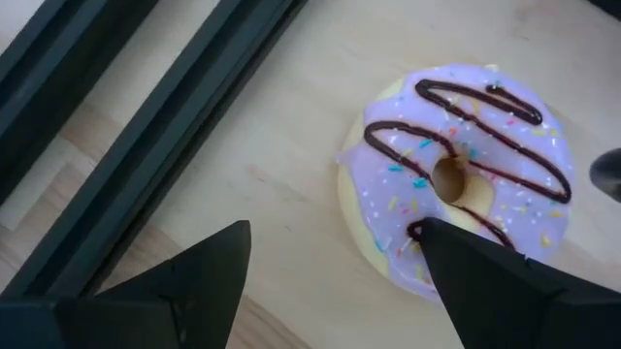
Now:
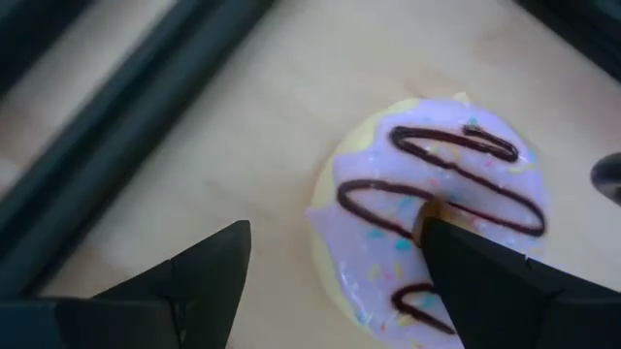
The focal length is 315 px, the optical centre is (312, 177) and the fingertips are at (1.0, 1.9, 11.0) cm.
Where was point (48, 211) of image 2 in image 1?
[119, 195]
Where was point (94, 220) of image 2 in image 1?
[155, 204]
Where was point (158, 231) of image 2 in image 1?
[208, 213]
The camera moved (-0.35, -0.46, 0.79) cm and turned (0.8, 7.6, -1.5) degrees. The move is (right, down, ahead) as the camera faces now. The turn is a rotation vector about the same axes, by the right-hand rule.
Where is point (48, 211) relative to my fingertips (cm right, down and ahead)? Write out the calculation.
Same point in image 1: (119, 195)
Lens distortion: small
With the camera's turn undone = (119, 195) rotated by (-0.8, -7.6, 1.5) degrees = (55, 195)
Disparity in y = 195 - 211 = -16 px
Pixels from centre = 195 - 177 = 18 px
Depth = (focal length × move down - pixels from centre × move ahead) / disparity = (315 × (-0.46) - 18 × 0.79) / (-16) = (-144.9 - 14.22) / (-16) = -159.12 / (-16) = 9.9 cm
Right of the camera ≈ -8.5 cm
Down from the camera ≈ 1.1 cm
From the fingertips = (right, down, depth) - fingertips = (-8.5, 1.1, 9.9) - (1.0, 1.9, 11.0) = (-9.5, -0.8, -1.1) cm
Between the fingers? no
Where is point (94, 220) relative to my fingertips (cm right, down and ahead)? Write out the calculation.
Same point in image 1: (155, 204)
Lens distortion: small
With the camera's turn undone = (155, 204) rotated by (-0.8, -7.6, 1.5) degrees = (98, 206)
Disparity in y = 206 - 220 = -14 px
Pixels from centre = 206 - 177 = 29 px
Depth = (focal length × move down - pixels from centre × move ahead) / disparity = (315 × (-0.46) - 29 × 0.79) / (-14) = (-144.9 - 22.91) / (-14) = -167.81 / (-14) = 12.0 cm
Right of the camera = (x - centre x) × depth / focal length = (94 - 312) × 12.0 / 315 = -8.3 cm
Down from the camera = (y - centre y) × depth / focal length = (220 - 177) × 12.0 / 315 = 1.6 cm
From the fingertips = (right, down, depth) - fingertips = (-8.3, 1.6, 12.0) - (1.0, 1.9, 11.0) = (-9.3, -0.3, 1.0) cm
Between the fingers? no
